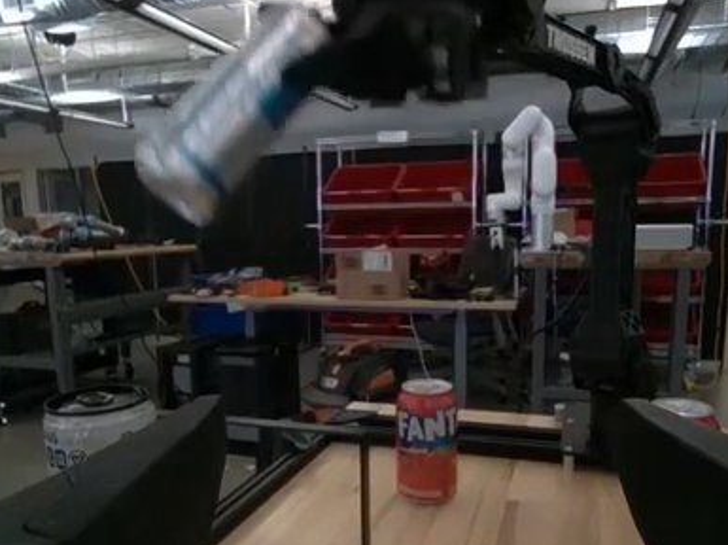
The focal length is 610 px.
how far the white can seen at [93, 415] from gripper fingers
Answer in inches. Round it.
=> 10 in in a straight line.
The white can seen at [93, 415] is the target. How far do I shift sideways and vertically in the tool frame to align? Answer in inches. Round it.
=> The gripper should go 6 in to the left and 4 in down.
